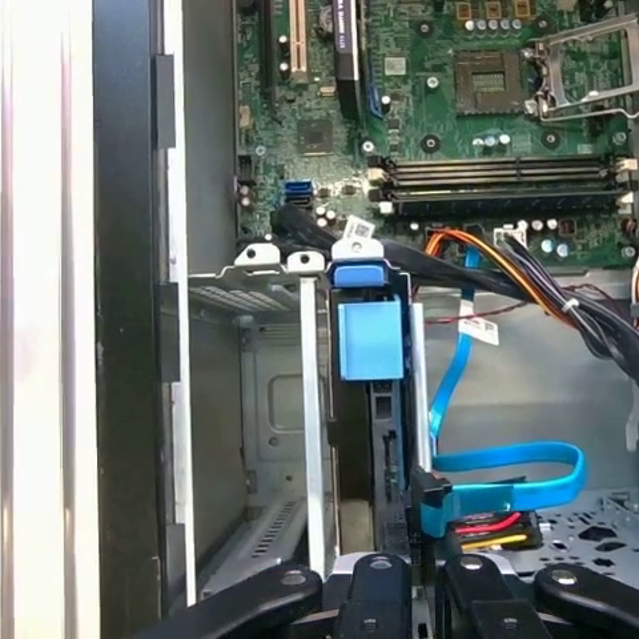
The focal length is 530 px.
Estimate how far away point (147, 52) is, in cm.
16.8
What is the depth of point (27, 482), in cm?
33.4
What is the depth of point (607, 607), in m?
0.099
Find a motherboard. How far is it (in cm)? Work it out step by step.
Pixel: (390, 113)
Edge pixels: (238, 134), (629, 134)
Size in the image = 629 − 238 = 391 px
Physical size ≈ 24.4 cm
Distance from the camera = focal length × physical size / size in the image = 530 × 24.4 / 391 = 33.1 cm
